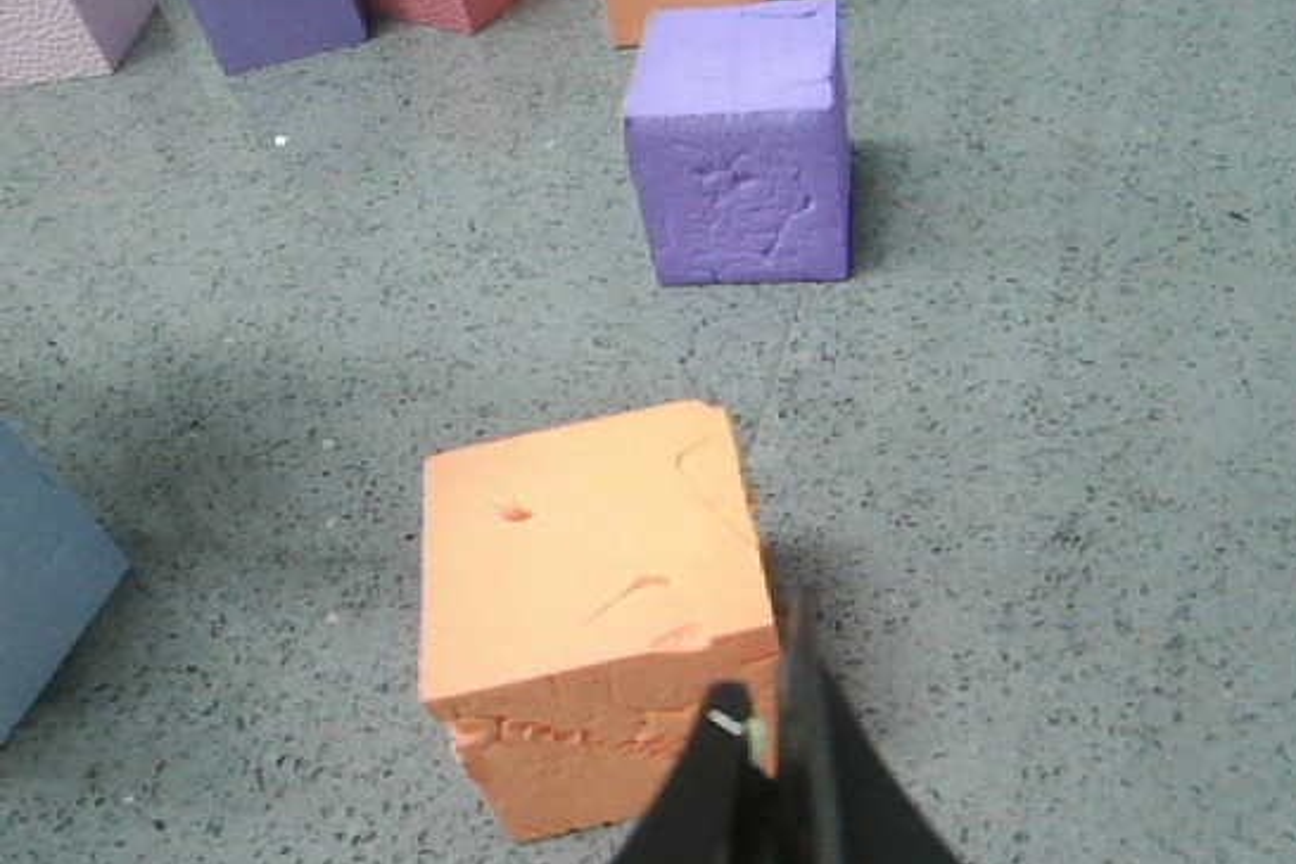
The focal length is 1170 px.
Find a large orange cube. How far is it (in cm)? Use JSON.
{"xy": [594, 563], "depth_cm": 21.8}
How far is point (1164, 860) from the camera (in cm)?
22.8
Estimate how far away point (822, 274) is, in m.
0.35
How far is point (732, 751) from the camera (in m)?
0.10
